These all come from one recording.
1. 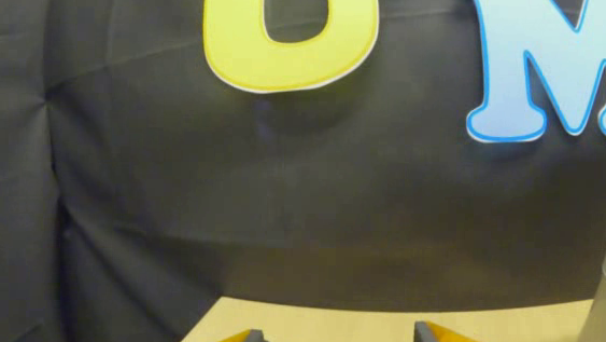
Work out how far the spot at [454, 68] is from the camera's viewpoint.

48.6 cm.

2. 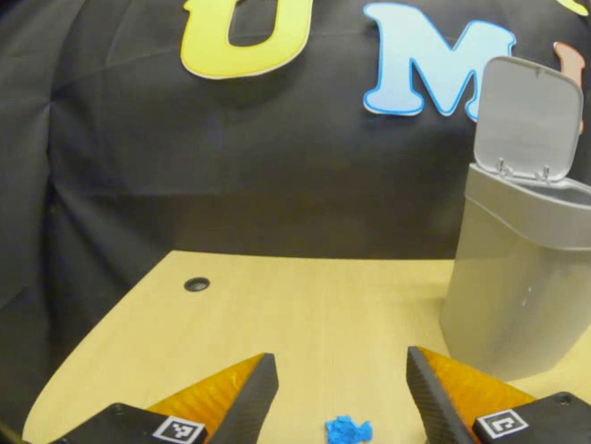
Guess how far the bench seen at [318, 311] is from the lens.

49.5 cm.

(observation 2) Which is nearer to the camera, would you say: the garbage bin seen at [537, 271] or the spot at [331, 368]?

The garbage bin seen at [537, 271].

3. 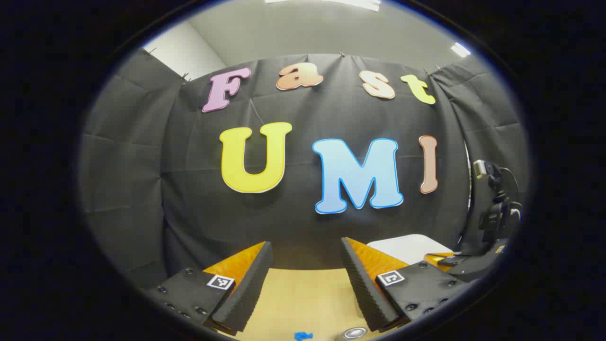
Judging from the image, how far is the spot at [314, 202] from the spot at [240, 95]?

73.7 cm.

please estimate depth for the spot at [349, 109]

66.6 cm.

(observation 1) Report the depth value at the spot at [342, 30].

50.9 cm.

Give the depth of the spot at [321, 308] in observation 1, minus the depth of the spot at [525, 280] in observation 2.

41.9 cm.

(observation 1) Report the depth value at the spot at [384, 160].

54.7 cm.

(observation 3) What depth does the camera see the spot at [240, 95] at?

66.6 cm.

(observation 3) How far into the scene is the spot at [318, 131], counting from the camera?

65.8 cm.

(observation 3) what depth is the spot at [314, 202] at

63.8 cm.

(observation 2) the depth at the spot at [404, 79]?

51.6 cm.

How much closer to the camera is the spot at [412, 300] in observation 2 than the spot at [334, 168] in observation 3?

10.8 cm.

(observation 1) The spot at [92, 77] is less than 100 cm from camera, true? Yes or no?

Yes.

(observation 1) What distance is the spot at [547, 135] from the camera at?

45.7 cm.

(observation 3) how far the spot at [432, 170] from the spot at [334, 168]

53.8 cm.

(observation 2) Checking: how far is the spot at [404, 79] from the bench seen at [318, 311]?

57.1 cm.

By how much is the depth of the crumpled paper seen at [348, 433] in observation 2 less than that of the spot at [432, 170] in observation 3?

33.5 cm.

